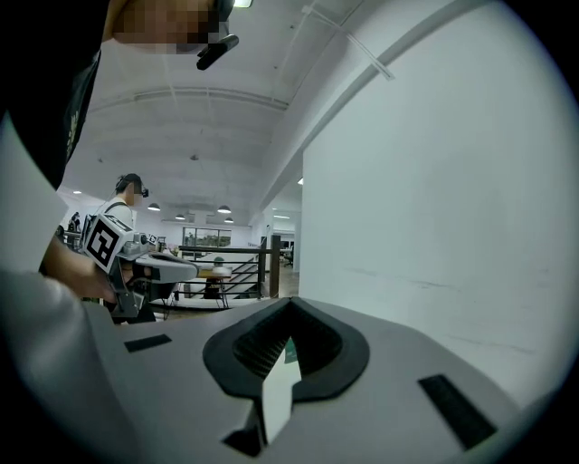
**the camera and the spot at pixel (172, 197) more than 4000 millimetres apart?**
yes

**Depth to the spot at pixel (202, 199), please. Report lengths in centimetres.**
485.2 centimetres

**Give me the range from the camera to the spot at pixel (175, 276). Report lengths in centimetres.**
17.2 centimetres

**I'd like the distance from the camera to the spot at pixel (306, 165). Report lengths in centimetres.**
127.6 centimetres

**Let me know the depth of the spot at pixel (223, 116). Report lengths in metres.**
2.205 metres

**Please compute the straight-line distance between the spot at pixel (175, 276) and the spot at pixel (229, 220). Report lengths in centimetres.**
533.9 centimetres

